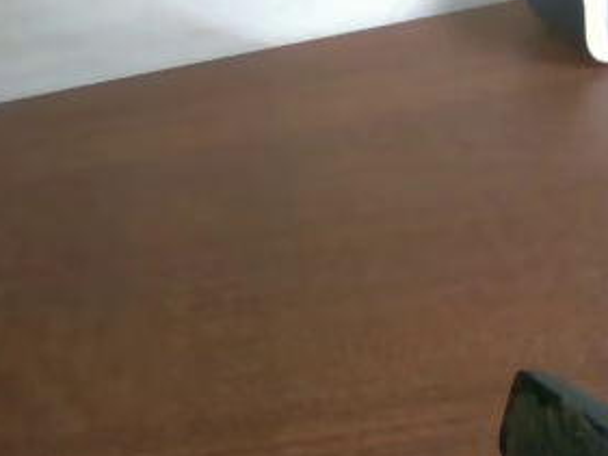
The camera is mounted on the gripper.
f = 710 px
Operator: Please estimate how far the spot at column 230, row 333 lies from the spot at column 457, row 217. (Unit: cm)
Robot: 13.9 centimetres.
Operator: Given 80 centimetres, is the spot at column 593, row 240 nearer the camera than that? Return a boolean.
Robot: True
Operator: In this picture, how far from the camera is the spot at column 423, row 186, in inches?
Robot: 16.6 inches.
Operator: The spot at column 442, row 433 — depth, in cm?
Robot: 29.2 centimetres.
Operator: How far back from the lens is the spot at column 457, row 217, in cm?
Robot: 39.7 centimetres.
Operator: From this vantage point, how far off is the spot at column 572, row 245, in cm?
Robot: 36.9 centimetres.
